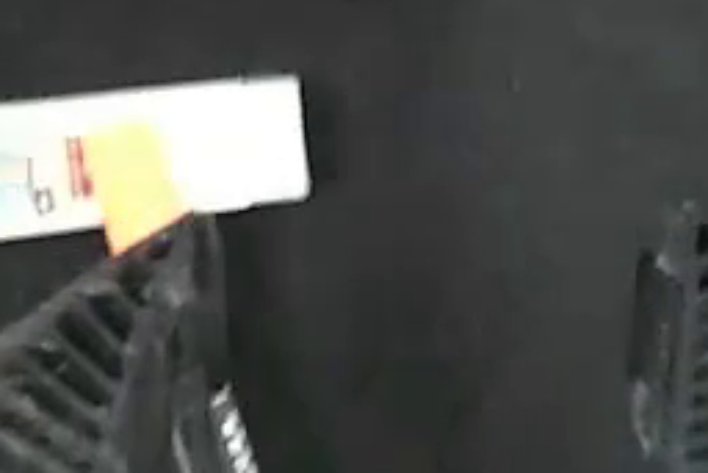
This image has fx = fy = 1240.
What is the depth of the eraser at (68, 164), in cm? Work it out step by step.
True size ≈ 1.8 cm
Edges: (62, 98), (75, 230)
Size in the image = √((75 - 62)² + (230 - 98)²) = 133 px
Depth = focal length × true size / size in the image = 1240 × 1.8 / 133 = 16.8 cm
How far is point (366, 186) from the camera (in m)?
0.182
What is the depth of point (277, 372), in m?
0.175
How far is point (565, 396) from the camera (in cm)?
18.5
